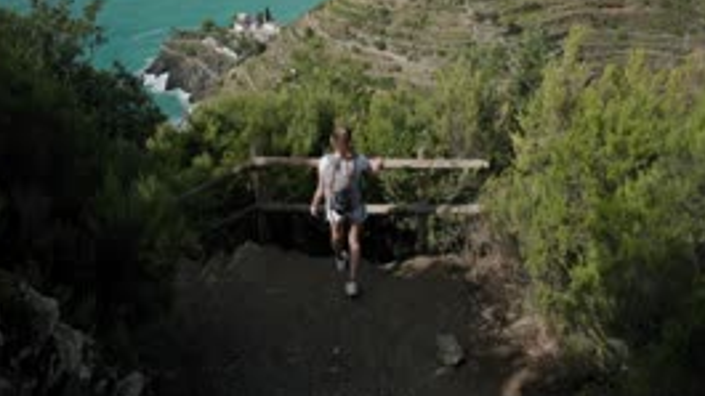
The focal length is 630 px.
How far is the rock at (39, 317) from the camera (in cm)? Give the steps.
Edges: (28, 285), (40, 342)
Actual size ≈ 24.2 cm
Size in the image = sqrt((40 - 28)^2 + (342 - 285)^2) = 58 px
Depth = focal length * actual size / size in the image = 630 * 24.2 / 58 = 262.9 cm
